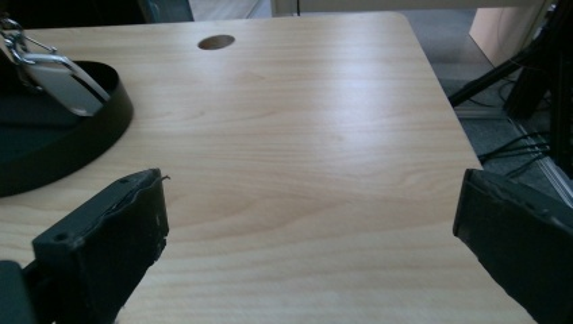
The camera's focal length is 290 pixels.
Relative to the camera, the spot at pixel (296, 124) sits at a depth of 24.4 cm.
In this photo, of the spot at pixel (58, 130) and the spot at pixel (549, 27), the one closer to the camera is the spot at pixel (58, 130).
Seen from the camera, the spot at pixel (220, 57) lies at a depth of 35.2 cm.
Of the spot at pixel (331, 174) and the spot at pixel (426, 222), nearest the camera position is the spot at pixel (426, 222).
